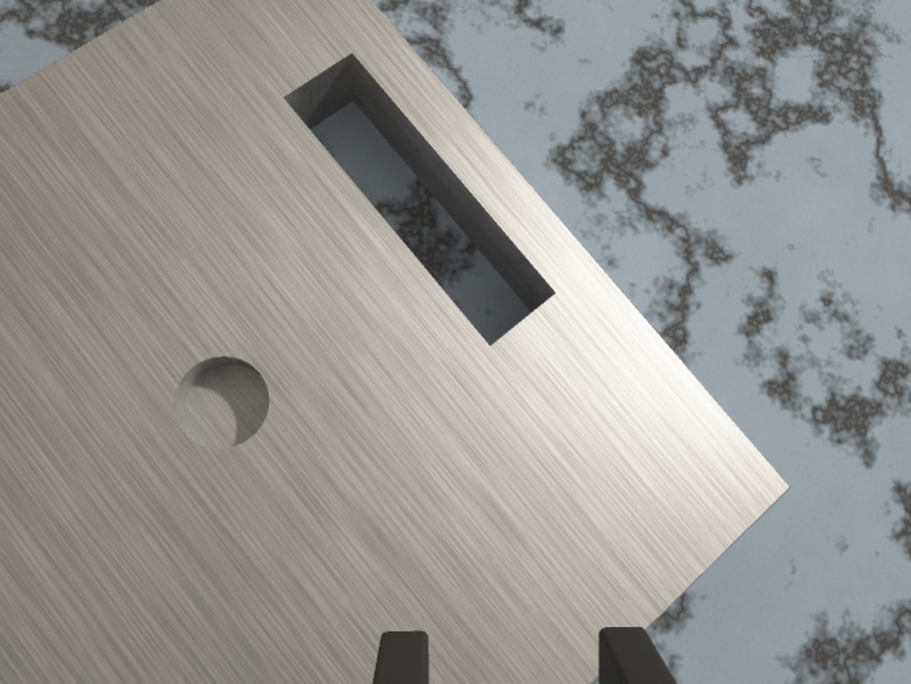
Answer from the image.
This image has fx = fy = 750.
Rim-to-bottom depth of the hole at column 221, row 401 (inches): 0.5
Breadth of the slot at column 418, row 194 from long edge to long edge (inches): 0.9
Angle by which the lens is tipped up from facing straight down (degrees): 14
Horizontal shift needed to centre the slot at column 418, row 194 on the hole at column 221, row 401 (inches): 2.9
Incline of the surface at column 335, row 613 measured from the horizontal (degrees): 0
